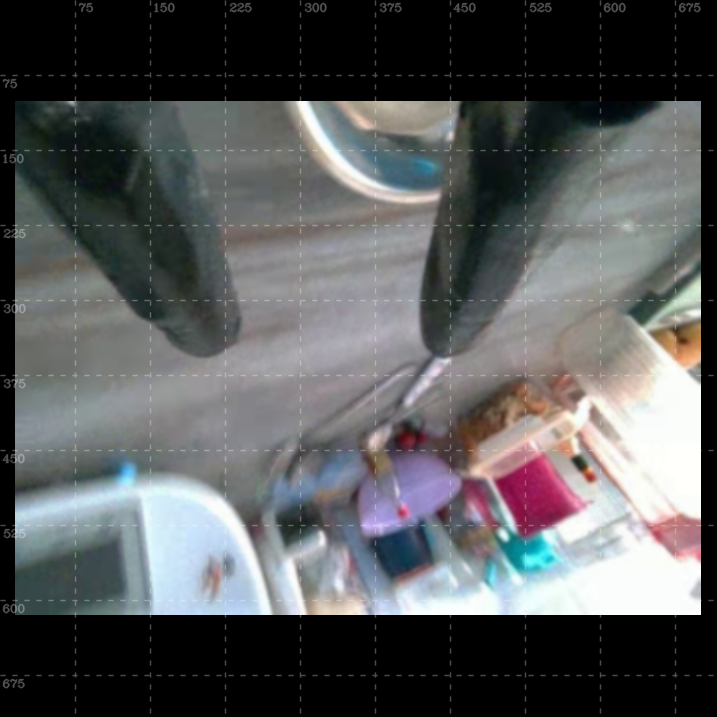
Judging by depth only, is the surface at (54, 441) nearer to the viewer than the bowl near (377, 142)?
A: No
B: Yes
A

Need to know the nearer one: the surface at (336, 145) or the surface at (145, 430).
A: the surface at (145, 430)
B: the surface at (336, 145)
B

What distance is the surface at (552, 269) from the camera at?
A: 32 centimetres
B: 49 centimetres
A

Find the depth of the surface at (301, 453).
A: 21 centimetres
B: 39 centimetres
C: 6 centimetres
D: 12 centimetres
B

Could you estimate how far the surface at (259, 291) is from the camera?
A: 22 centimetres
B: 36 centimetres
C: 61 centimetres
A

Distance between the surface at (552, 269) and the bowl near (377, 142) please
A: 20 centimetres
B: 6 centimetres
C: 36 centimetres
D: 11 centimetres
A

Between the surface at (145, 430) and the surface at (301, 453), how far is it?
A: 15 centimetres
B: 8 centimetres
A

